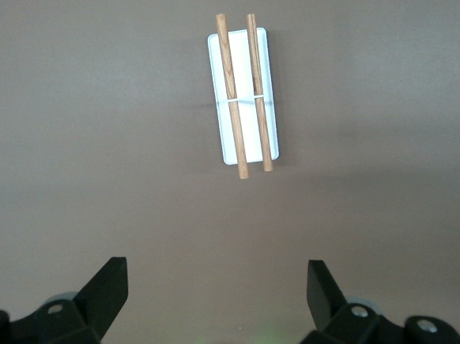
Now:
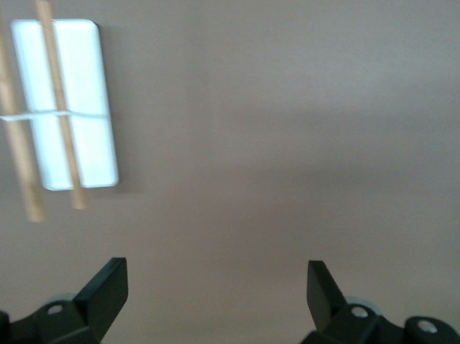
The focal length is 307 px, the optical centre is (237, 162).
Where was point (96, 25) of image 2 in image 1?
[266, 31]
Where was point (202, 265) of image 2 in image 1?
[347, 229]
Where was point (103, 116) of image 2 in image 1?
[270, 102]
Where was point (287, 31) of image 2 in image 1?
[422, 17]
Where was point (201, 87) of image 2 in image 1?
[347, 73]
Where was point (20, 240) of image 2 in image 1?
[202, 206]
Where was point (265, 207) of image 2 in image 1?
[404, 176]
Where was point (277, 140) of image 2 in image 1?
[414, 114]
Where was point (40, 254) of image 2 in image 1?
[217, 218]
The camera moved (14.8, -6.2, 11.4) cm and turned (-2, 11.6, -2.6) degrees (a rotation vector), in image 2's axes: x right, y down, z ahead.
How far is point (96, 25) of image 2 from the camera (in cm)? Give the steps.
In image 1: (266, 31)
Lens distortion: small
Corrected for the turn = (266, 31) rotated by (2, -11.6, 2.6) degrees = (210, 18)
Disparity in x = 210 - 96 = 114 px
Pixels from centre = 210 - 237 = -27 px
Depth = (focal length · move right - pixels from centre · move ahead) / disparity = (307 · 14.8 - (-27) · 11.4) / 114 = (4543.6 - (-307.8)) / 114 = 4851.4 / 114 = 42.6 cm
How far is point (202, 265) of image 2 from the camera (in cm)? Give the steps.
In image 1: (347, 229)
Lens distortion: small
Corrected for the turn = (347, 229) rotated by (2, -11.6, 2.6) degrees = (278, 218)
Disparity in x = 278 - 202 = 76 px
Pixels from centre = 278 - 237 = 41 px
Depth = (focal length · move right - pixels from centre · move ahead) / disparity = (307 · 14.8 - 41 · 11.4) / 76 = (4543.6 - 467.4) / 76 = 4076.2 / 76 = 53.6 cm
